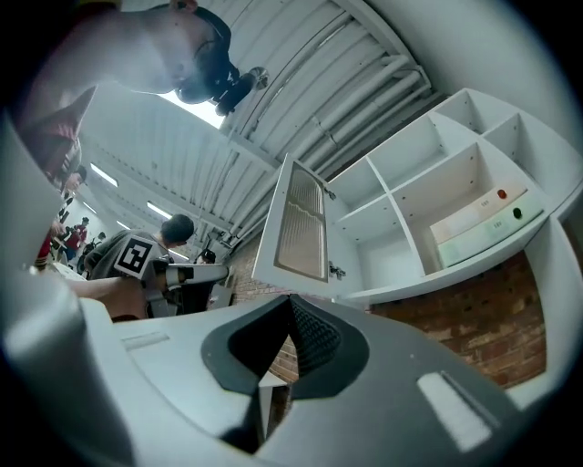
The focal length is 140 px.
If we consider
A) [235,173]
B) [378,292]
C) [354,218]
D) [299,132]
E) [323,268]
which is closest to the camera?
[378,292]

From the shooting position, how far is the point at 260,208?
1.977 metres

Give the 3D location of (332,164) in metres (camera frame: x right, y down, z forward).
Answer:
(0.411, -0.692, 1.335)

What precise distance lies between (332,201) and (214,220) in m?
2.787

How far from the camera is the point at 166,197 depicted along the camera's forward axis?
2220mm

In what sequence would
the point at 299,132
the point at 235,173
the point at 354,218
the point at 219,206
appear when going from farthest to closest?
the point at 219,206 → the point at 235,173 → the point at 299,132 → the point at 354,218

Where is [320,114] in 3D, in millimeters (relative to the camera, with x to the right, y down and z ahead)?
(293, -1246, 1205)

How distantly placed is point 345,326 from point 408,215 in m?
0.657

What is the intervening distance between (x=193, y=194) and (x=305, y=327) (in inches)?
120.71

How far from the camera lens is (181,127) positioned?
1282 mm

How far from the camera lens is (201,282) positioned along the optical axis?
190 mm

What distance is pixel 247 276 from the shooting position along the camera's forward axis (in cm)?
194.8

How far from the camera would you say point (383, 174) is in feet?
2.226

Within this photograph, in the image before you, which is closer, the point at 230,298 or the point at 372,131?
the point at 372,131

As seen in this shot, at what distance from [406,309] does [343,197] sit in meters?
0.707

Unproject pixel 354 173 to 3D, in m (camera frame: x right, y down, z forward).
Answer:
(0.353, -0.324, 0.714)

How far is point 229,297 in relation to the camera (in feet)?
6.577

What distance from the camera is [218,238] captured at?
3.136 metres

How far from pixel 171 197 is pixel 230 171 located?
5.406ft

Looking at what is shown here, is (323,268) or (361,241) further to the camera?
(361,241)

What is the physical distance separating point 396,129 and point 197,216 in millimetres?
3435

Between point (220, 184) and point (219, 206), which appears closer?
point (220, 184)

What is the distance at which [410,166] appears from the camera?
1.944 feet
